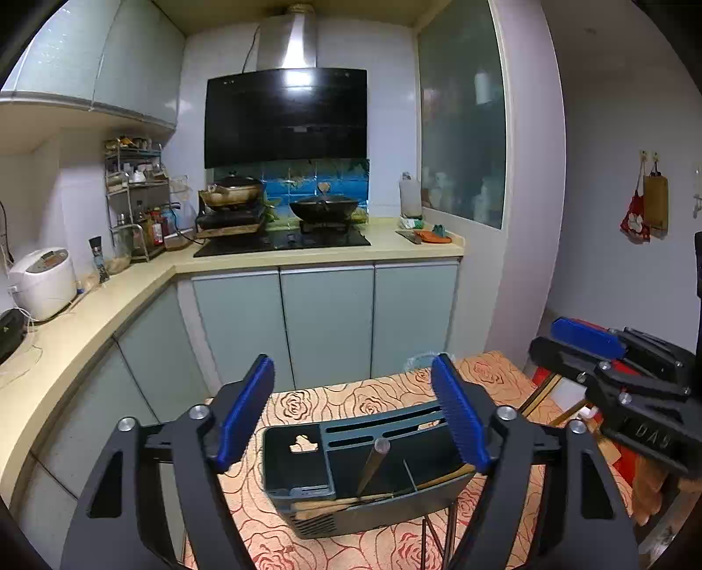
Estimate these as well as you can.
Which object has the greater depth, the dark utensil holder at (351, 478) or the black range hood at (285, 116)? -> the black range hood
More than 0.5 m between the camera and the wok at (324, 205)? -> yes
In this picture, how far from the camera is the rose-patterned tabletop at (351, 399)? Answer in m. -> 0.469 m
